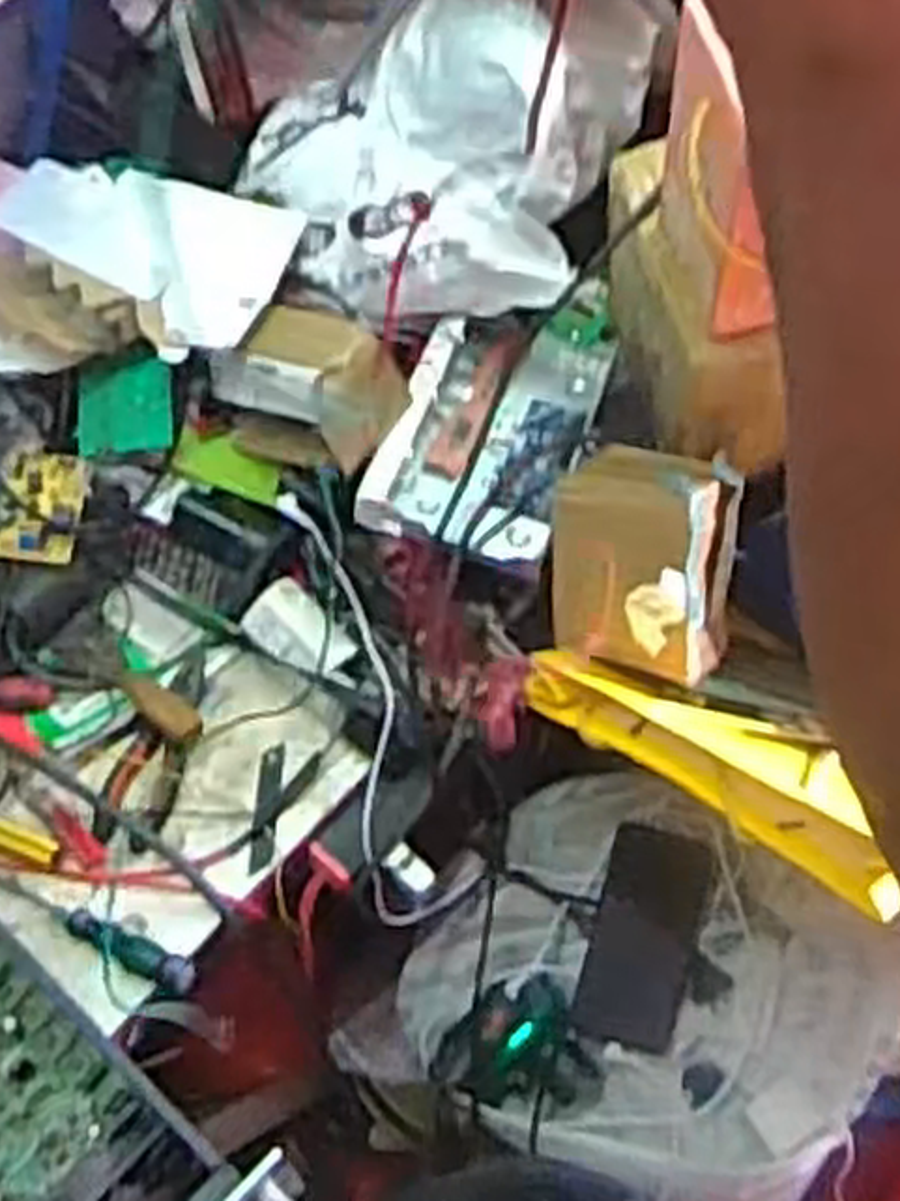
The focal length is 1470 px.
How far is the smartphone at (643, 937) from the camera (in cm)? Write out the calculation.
Edges: (672, 830), (617, 1044)
Actual span across the line of sight ≈ 16.6 cm
Span in the image = √((672 - 617)² + (1044 - 830)²) = 221 px
Depth = focal length × actual span / span in the image = 1470 × 16.6 / 221 = 110.4 cm
